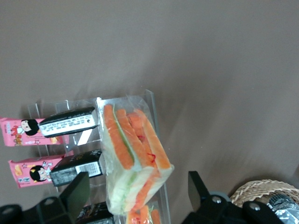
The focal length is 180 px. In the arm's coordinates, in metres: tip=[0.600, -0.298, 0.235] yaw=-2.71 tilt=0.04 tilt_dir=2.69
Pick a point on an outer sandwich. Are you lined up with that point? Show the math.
Outer sandwich: pixel (133, 154)
Spot straight below the gripper: (140, 173)
Gap right in the image ≈ -0.005 m
Gap up in the image ≈ 0.018 m
Image right, in the arm's axes = (cos(yaw), sin(yaw)) = (cos(-2.71), sin(-2.71)) = (-0.908, -0.418)
Image up, in the arm's axes = (-sin(yaw), cos(yaw)) = (0.418, -0.908)
Move = gap right * image right + gap up * image up = -0.005 * (-0.908, -0.418) + 0.018 * (0.418, -0.908) = (0.012, -0.014) m
Target = tip + move = (0.600, -0.298) + (0.012, -0.014) = (0.612, -0.312) m
Distance to move = sqrt(0.012^2 + (-0.014)^2) = 0.018 m
Lined up (within 0.02 m)? 0.018 < 0.02, so yes
